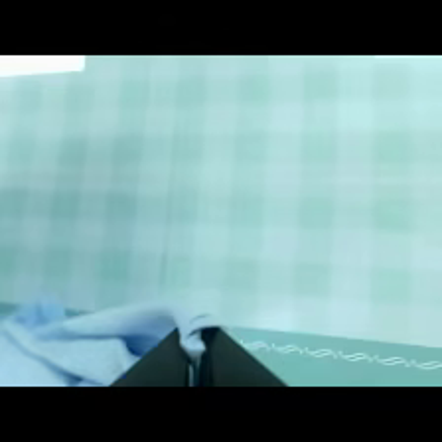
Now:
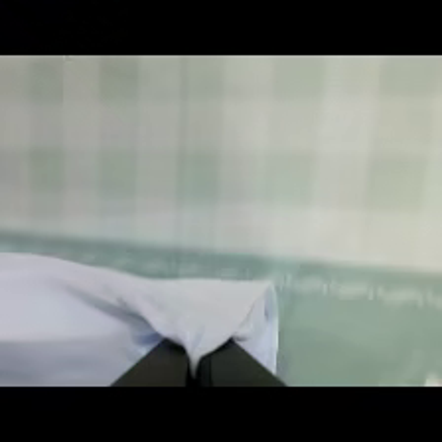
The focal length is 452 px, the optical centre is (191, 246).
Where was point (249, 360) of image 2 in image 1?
on the gripper
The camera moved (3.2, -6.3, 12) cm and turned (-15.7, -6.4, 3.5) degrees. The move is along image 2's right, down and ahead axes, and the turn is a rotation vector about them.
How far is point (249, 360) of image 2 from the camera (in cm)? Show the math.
Same point in image 1: it moves with the camera, so can't triangulate
Depth ≈ 15.1 cm
